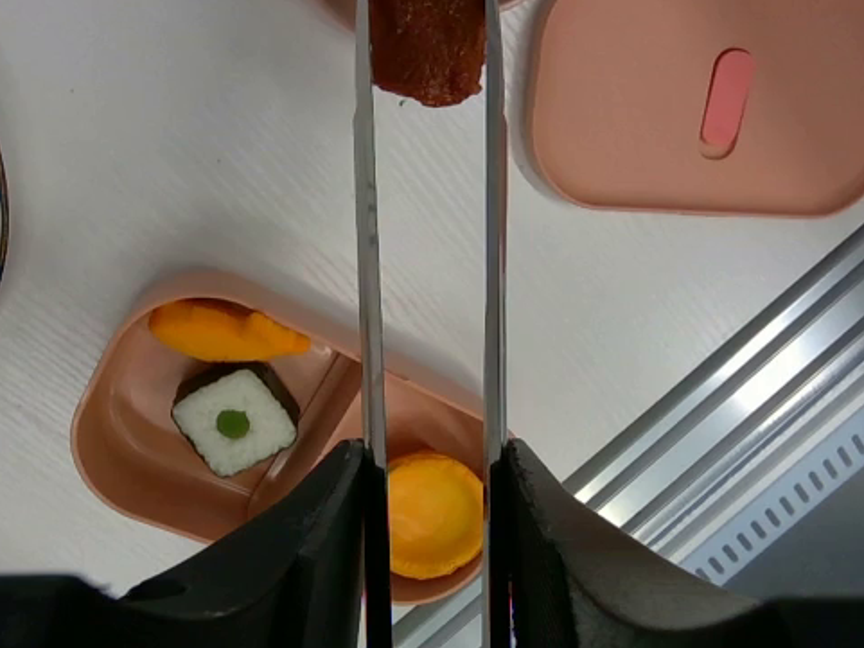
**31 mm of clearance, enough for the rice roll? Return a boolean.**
False

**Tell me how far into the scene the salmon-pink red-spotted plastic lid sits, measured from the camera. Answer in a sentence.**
Its depth is about 305 mm.

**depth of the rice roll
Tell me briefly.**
290 mm or so.

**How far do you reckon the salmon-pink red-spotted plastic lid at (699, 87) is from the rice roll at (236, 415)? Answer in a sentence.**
That's roughly 245 mm.

